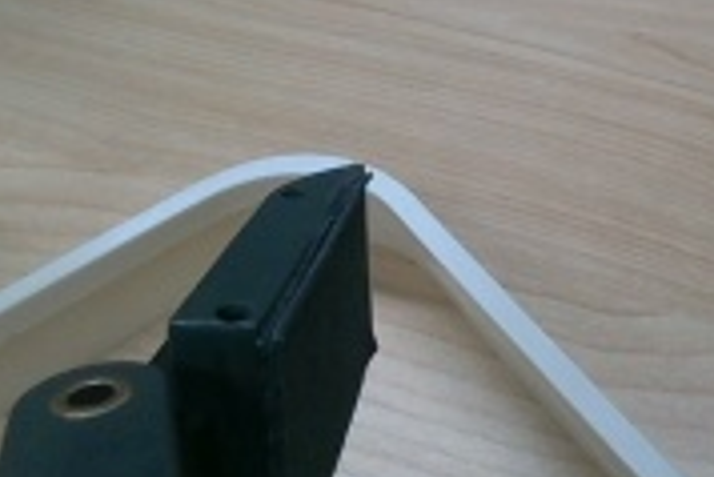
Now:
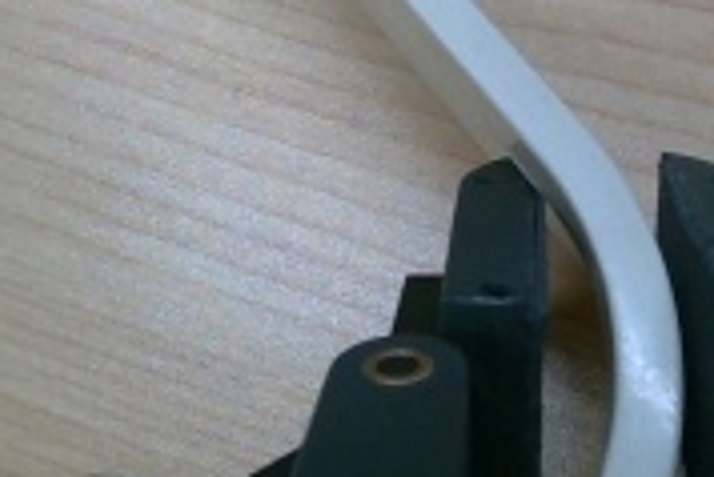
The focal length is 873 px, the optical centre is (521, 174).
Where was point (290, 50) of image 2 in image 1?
[506, 454]
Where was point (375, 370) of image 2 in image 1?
on the gripper
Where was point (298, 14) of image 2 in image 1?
[508, 425]
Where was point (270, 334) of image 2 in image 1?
out of view
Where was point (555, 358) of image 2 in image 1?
out of view
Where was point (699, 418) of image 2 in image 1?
on the gripper
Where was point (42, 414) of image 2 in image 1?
out of view
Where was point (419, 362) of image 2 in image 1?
on the gripper
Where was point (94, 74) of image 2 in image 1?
out of view
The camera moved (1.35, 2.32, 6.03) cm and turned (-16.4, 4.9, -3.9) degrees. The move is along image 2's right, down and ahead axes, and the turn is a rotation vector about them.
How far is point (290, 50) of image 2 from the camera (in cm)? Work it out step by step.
Match in image 1: (506, 454)
Lens distortion: small
Without the rotation = (506, 454) rotated by (16.4, -4.9, 3.9) degrees = (423, 192)
Shift in y = 192 − 50 = 142 px
Pixels from centre = 192 − 174 = 18 px
Depth = (focal length × move down − pixels from centre × move ahead) ÷ shift = (873 × 2.32 − 18 × 6.03) ÷ 142 = (2025.36 − 108.54) ÷ 142 = 1916.82 ÷ 142 = 13.5 cm
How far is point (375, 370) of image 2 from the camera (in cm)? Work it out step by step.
Match in image 1: it moves with the camera, so can't triangulate
Estimated depth ≈ 7.0 cm
